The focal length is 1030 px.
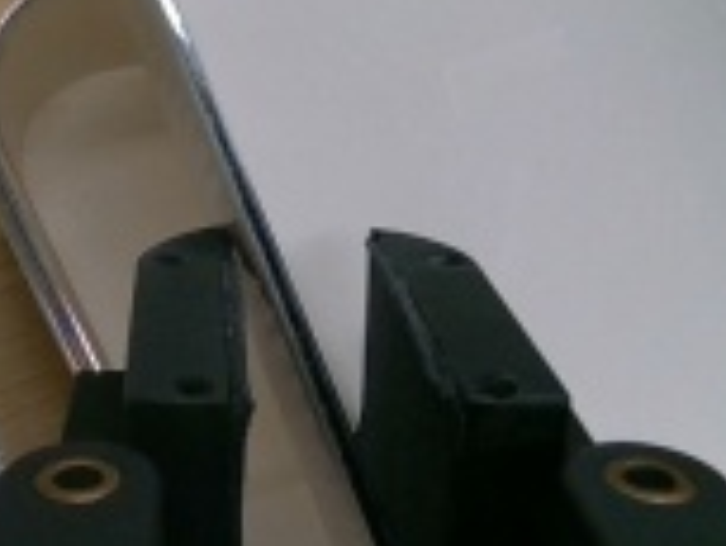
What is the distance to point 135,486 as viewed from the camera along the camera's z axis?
6.8cm

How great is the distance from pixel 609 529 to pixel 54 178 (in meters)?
0.116

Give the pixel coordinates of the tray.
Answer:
(676, 49)

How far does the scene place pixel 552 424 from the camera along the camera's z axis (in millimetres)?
78

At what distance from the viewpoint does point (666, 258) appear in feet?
0.557

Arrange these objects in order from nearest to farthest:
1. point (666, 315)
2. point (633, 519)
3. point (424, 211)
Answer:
point (633, 519) → point (424, 211) → point (666, 315)

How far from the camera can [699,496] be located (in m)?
0.073

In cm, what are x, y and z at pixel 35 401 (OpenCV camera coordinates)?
(-4.8, 1.9, 14.6)

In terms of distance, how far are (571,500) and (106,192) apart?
0.111 metres

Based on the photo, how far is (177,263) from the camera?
0.321ft

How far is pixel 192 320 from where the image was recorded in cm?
8.7

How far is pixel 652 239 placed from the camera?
0.557 ft

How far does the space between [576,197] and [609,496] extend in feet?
0.315

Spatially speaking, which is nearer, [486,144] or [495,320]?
[495,320]

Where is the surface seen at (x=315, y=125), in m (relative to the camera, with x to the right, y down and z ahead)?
(-0.007, -0.019, 0.137)

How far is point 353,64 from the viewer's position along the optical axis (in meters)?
0.147

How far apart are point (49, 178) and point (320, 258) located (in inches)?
2.28

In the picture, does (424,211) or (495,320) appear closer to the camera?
(495,320)
